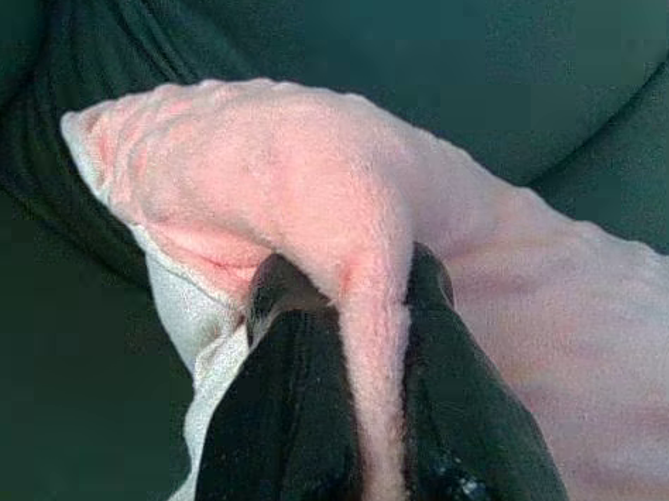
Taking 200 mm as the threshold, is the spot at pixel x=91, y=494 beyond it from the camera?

Yes

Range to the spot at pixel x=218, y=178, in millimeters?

105 mm

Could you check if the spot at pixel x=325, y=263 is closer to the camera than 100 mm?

Yes

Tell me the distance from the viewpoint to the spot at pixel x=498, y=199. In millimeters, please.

148 mm

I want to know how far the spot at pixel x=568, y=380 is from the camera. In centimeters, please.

11.5 cm

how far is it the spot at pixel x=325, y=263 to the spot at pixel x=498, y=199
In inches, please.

3.3 in

